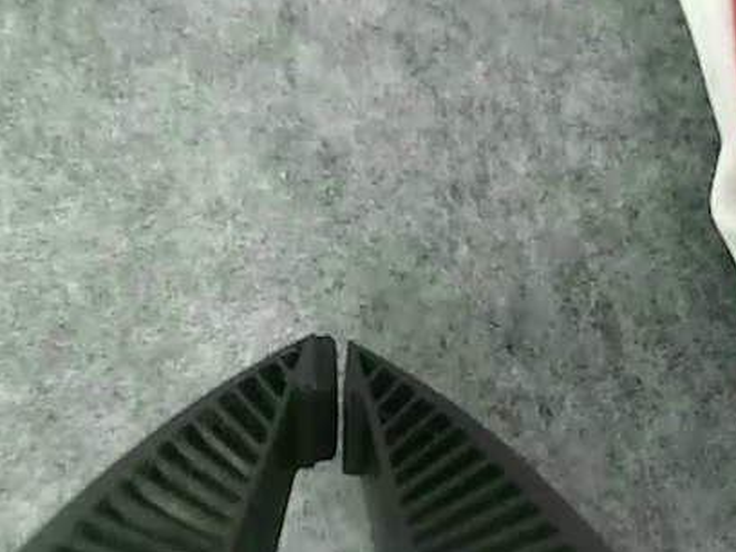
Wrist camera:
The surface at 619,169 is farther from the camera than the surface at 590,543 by 6.7 centimetres.
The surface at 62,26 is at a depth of 17.5 centimetres.
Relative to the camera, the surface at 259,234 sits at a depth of 16.2 centimetres.
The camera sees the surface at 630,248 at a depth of 15.3 centimetres.
